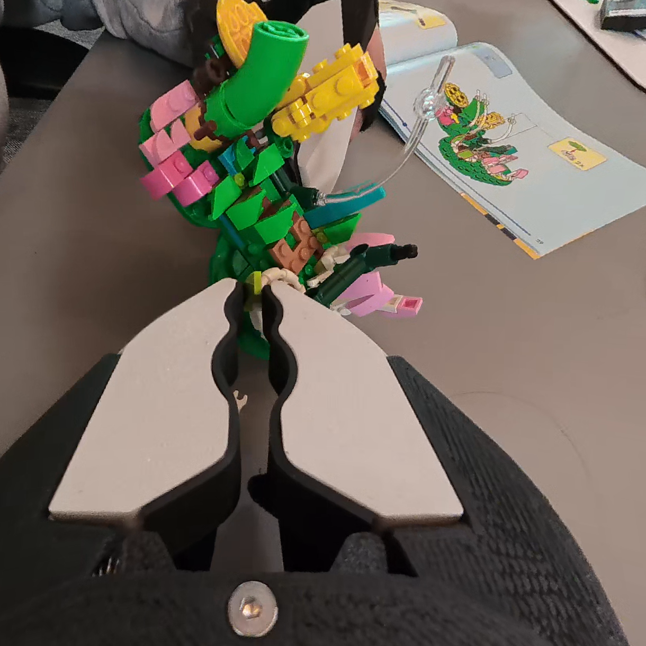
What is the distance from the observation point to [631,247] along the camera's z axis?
27.1cm

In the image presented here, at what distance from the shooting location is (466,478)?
7.4 cm

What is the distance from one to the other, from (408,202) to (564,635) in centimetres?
23.1

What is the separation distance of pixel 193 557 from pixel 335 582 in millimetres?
108

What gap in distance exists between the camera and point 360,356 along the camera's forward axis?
3.86 inches

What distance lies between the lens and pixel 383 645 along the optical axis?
4.9cm

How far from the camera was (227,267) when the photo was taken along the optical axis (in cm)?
14.7

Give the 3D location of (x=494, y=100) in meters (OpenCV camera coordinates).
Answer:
(0.119, -0.161, 0.328)

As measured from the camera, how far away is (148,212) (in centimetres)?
22.0

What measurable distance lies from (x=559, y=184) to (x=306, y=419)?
279mm

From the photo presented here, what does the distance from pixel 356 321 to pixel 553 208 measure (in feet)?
0.509

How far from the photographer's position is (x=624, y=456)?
0.195m

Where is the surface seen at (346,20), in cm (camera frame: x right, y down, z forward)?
(0.8, -12.9, 18.3)

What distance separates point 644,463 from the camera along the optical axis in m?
0.195

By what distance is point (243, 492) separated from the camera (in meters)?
0.155

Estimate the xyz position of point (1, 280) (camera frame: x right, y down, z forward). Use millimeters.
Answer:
(-153, -20, 179)
